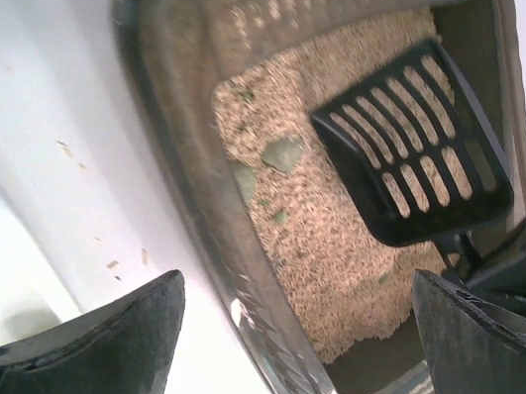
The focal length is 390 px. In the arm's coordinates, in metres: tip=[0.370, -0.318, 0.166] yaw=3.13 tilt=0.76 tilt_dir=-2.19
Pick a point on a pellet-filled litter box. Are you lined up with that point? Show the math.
Pellet-filled litter box: at (231, 69)
Going straight down, the gripper lands at: (241, 238)
Error right in the picture ~ 0.004 m
Error up in the picture ~ 0.084 m
Picture right, in the arm's axes = (cos(yaw), sin(yaw)) = (cos(3.13), sin(3.13)) = (-1.000, 0.012)
Picture up, in the arm's axes = (-sin(yaw), cos(yaw)) = (-0.012, -1.000)
Move = error right * picture right + error up * picture up = 0.004 * (-1.000, 0.012) + 0.084 * (-0.012, -1.000) = (-0.005, -0.084) m
Goal = tip + move = (0.370, -0.318) + (-0.005, -0.084) = (0.365, -0.402) m
Length of the move = sqrt((-0.005)**2 + (-0.084)**2) = 0.084 m
Lined up (within 0.02 m)? 0.084 >= 0.02, so no
